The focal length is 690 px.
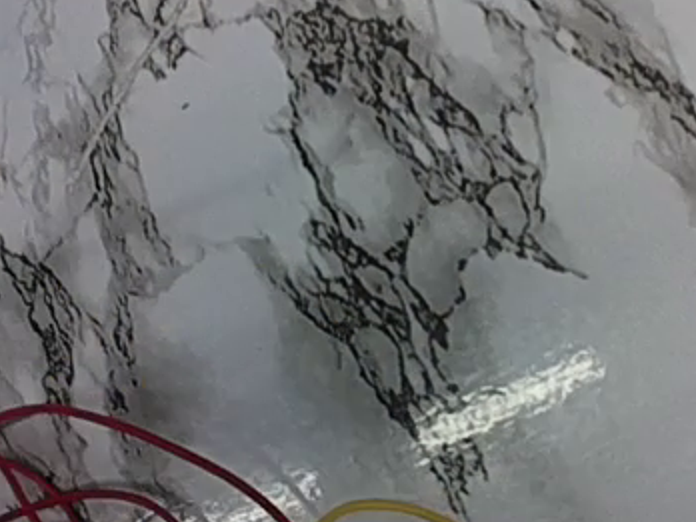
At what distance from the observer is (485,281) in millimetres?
147

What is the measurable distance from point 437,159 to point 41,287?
96 millimetres

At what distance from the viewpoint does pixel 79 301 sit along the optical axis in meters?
0.15

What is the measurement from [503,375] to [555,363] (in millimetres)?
12

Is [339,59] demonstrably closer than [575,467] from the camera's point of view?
No

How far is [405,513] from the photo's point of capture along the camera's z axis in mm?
137

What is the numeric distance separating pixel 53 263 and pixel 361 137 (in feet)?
0.25

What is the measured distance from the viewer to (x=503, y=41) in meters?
0.16

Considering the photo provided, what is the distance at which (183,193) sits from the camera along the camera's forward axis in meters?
0.15

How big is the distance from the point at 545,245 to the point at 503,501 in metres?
0.06

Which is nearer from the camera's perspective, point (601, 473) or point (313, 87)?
point (601, 473)

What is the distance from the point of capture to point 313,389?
14.3cm

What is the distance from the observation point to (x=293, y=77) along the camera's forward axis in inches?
6.30

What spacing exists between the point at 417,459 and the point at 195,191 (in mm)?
77

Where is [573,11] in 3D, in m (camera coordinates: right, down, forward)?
(0.056, -0.065, 0.163)

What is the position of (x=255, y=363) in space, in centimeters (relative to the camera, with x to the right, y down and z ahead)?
(-2.0, 2.1, 14.5)

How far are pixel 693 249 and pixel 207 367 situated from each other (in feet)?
0.37

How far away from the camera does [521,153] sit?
15.4 centimetres

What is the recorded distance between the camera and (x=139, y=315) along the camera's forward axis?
5.84 inches

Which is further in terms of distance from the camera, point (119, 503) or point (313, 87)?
point (313, 87)

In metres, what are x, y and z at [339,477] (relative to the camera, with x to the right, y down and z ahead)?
(-0.002, 0.045, 0.139)
